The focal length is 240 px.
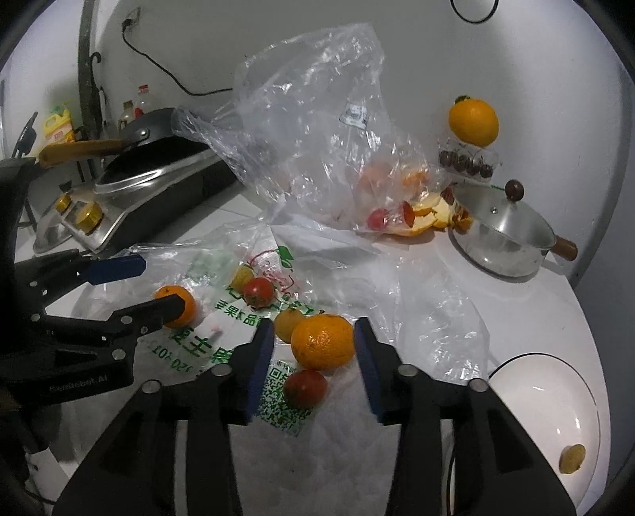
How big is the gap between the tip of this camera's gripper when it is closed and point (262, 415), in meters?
0.079

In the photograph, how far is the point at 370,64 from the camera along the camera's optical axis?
0.718ft

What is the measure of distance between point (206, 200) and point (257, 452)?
15.26 inches

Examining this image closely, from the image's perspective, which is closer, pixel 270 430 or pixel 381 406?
pixel 381 406

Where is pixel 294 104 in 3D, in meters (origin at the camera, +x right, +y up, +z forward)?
(-0.021, 0.172, 0.231)

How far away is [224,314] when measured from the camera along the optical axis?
0.682 ft

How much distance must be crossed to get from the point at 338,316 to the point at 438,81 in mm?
513

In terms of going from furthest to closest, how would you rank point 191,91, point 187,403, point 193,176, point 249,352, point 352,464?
point 191,91
point 193,176
point 352,464
point 249,352
point 187,403

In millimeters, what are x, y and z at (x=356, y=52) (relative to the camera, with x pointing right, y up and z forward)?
(51, 241, 206)

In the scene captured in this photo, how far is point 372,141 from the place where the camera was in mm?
257

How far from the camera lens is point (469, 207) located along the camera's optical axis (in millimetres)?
243

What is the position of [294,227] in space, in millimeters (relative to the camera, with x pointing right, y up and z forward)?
(-16, 29, 215)

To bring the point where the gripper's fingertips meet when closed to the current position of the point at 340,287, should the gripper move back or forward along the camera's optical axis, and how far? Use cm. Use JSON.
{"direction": "forward", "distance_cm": 6.7}

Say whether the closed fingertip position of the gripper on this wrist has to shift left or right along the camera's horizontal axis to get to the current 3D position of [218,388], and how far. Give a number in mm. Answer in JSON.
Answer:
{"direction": "left", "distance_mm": 30}

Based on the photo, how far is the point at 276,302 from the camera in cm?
21.2

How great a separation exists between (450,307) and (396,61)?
0.496 meters

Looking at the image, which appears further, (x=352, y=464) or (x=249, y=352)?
(x=352, y=464)

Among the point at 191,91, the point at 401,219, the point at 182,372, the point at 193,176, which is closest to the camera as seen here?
the point at 182,372

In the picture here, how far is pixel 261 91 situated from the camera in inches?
8.38

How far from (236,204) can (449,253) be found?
32.5cm

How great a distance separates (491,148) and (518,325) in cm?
42.4

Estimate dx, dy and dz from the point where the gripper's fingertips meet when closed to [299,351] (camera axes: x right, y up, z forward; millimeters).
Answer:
(-10, -24, 23)

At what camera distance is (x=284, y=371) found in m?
0.168

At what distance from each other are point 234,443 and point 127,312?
0.350 ft

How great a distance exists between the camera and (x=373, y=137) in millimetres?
255

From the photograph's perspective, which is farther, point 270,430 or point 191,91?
point 191,91

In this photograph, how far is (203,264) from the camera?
23.0cm
